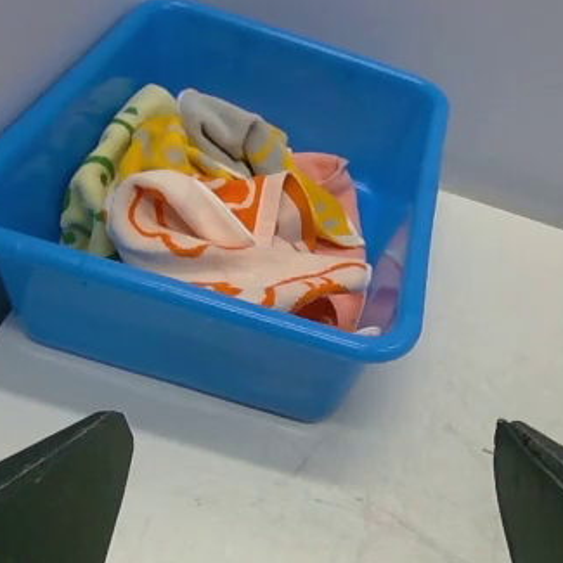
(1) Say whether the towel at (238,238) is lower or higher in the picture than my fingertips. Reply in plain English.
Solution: In the picture, the towel at (238,238) appears higher than the fingertips.
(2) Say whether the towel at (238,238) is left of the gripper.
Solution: Yes
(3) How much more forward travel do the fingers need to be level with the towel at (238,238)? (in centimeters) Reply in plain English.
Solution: The towel at (238,238) is 30.6 cm ahead.
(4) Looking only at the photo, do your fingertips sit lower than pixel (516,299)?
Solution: Yes.
